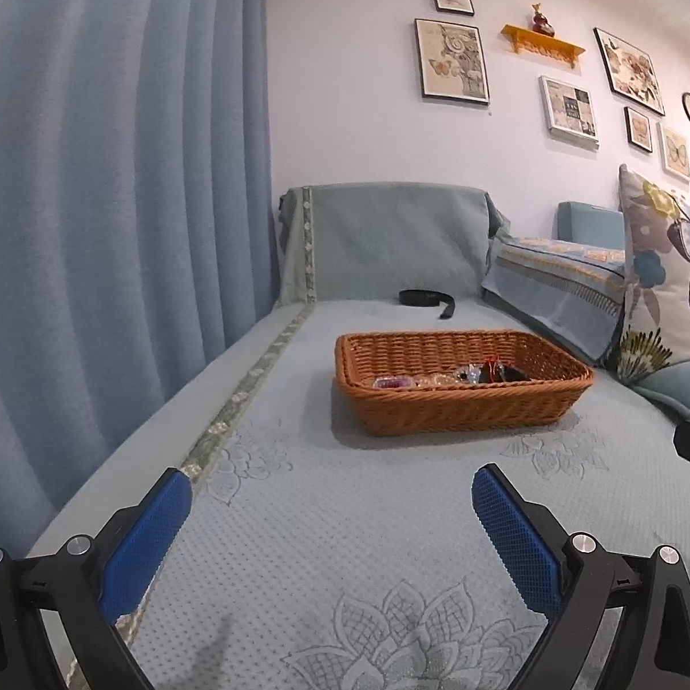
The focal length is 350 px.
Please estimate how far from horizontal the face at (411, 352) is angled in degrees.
66
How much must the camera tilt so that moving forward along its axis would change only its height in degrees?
73
